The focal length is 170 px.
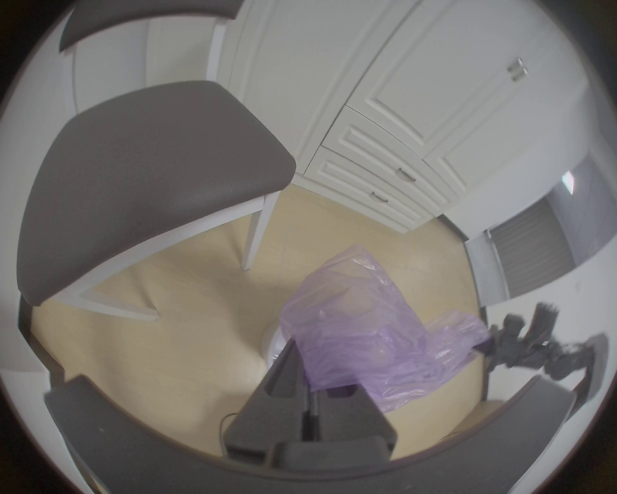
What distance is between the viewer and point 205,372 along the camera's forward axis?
364 mm

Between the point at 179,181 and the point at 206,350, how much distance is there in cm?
48.5

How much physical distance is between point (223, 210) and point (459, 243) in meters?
2.585

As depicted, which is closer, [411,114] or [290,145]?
[411,114]

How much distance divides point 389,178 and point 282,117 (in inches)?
20.81

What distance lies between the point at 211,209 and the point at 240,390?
0.531 meters

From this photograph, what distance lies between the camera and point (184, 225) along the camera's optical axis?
0.571 feet

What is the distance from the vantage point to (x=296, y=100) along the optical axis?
1.494ft

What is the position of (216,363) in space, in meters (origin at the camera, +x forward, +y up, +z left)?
(0.390, -0.340, 0.270)

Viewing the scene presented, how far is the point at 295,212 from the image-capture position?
0.748 m

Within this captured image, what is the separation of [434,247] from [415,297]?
671 mm

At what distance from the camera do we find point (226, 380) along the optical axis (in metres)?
0.378

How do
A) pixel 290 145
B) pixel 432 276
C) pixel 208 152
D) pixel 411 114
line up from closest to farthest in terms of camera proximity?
1. pixel 208 152
2. pixel 411 114
3. pixel 290 145
4. pixel 432 276

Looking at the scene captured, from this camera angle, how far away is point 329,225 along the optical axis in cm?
80.2

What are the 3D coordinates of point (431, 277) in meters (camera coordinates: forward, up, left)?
(1.037, -0.217, -0.899)

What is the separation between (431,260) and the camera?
44.54 inches

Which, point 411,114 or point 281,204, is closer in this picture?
point 411,114

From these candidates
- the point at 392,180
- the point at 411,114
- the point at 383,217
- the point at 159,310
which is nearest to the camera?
the point at 159,310

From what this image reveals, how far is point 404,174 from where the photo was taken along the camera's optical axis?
2.130 feet

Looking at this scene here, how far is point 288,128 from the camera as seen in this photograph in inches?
21.67

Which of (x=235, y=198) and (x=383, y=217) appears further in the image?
(x=383, y=217)

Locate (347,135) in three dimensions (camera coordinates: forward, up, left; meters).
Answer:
(0.549, 0.424, -0.148)

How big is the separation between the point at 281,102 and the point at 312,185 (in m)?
0.415
